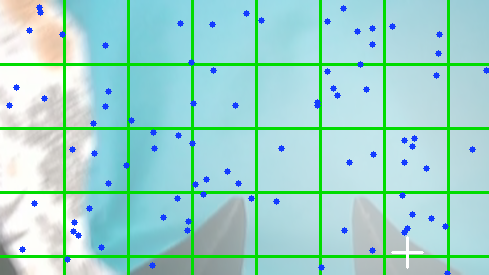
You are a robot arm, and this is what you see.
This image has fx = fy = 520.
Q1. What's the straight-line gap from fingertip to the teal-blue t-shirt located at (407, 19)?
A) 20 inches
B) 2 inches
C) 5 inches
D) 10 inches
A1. C

